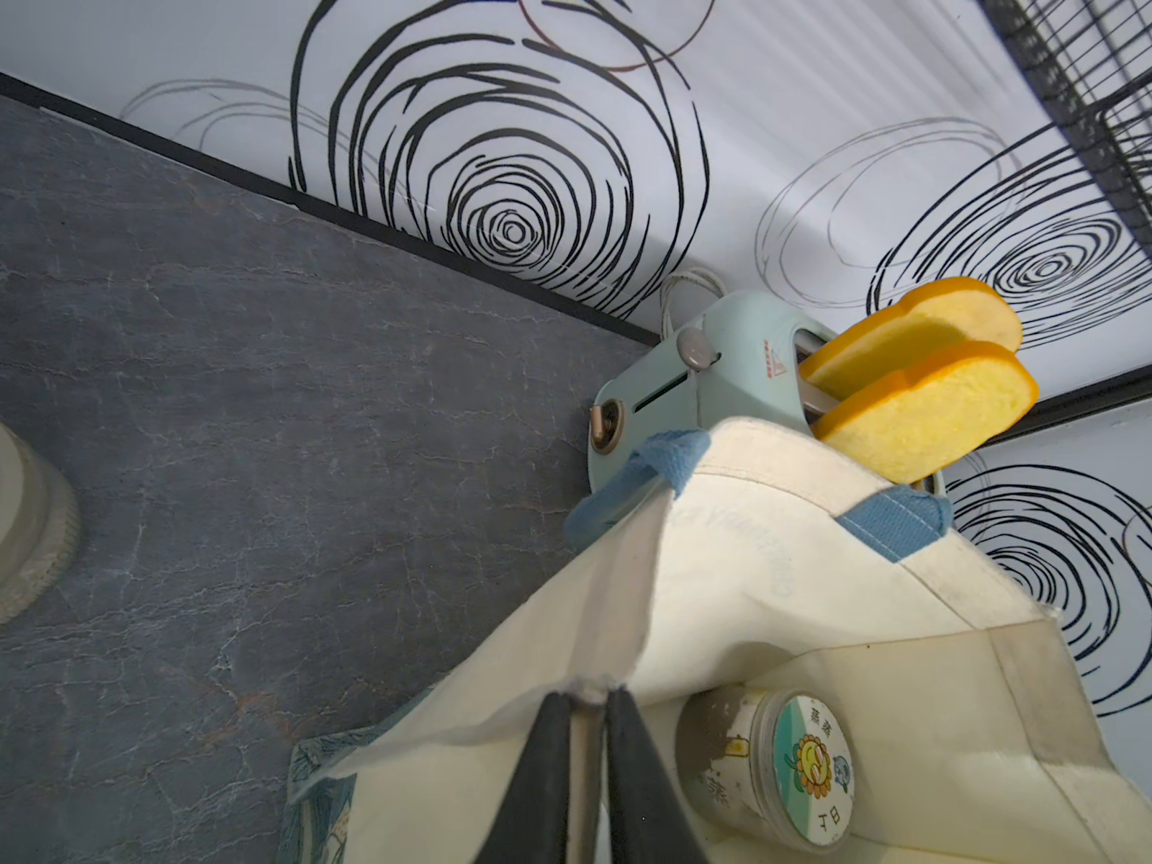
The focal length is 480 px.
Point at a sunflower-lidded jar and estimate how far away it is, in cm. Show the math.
Location: (765, 760)
Edge pixels: (675, 756), (853, 776)
Apparent span = √((853 − 675)² + (776 − 756)²) = 179 px
Actual span ≈ 10.7 cm
Depth = focal length × actual span ÷ apparent span = 480 × 10.7 ÷ 179 = 28.7 cm
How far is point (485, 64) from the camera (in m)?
0.30
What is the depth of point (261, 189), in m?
0.33
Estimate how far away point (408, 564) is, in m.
0.30
